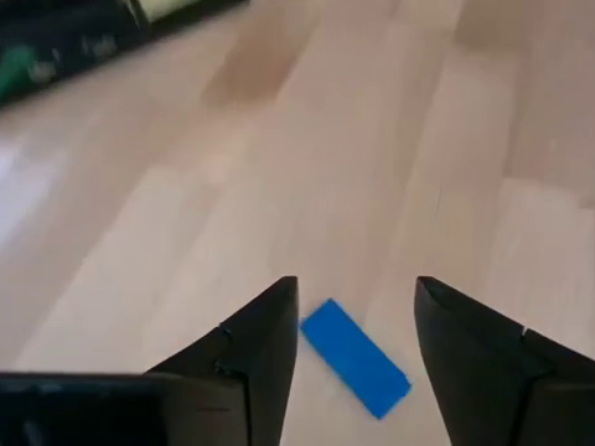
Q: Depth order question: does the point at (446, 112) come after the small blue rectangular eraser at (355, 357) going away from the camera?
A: yes
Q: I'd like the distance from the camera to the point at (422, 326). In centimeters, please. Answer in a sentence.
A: The depth is 8.6 cm.
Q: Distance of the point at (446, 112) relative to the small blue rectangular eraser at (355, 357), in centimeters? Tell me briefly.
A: Roughly 16.1 cm in a straight line.
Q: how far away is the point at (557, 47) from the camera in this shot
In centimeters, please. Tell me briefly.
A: Close to 27.0 cm.
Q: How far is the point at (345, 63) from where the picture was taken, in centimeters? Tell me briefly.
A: Depth: 27.0 cm.
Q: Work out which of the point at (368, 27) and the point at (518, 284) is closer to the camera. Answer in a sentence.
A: That would be the point at (518, 284).
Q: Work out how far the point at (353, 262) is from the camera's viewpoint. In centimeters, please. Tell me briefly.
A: 19.5 cm or so.
